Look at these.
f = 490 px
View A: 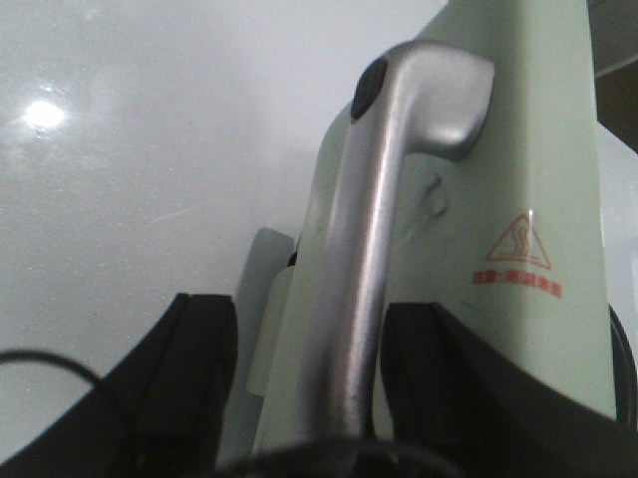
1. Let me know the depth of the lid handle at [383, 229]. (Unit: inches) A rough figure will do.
5 in
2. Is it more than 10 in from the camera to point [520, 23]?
No
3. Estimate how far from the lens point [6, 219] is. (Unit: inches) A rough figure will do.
11 in
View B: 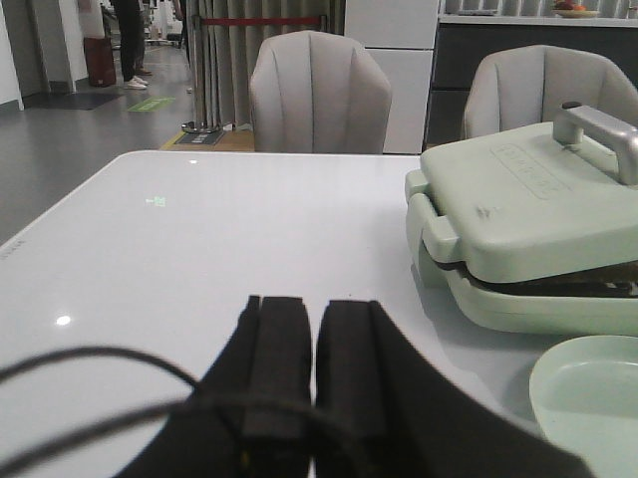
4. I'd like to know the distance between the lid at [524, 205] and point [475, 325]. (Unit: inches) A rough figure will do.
4 in
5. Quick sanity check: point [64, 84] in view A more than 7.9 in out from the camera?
Yes
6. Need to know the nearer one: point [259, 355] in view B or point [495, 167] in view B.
Point [259, 355] in view B
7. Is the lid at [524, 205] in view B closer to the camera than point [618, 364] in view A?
Yes
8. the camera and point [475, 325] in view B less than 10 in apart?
No
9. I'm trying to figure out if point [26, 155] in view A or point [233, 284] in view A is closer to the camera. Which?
Point [26, 155] in view A
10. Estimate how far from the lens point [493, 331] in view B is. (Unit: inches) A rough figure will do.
17 in
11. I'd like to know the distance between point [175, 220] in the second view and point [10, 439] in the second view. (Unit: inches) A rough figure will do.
13 in
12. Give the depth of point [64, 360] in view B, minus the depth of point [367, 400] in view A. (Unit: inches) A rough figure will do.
10 in
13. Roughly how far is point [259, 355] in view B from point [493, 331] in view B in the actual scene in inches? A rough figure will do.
15 in
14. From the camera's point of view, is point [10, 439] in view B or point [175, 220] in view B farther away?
Point [175, 220] in view B
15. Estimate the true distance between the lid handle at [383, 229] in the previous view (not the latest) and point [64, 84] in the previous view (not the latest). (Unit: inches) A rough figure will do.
10 in
